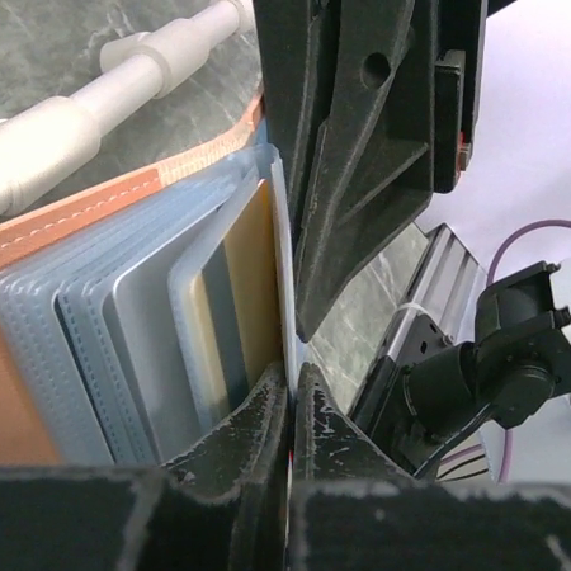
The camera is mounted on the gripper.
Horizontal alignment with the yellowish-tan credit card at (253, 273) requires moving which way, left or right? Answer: Left
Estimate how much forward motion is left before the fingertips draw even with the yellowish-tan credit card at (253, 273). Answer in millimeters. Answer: 18 millimeters
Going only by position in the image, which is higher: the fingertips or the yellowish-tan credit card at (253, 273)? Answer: The yellowish-tan credit card at (253, 273)
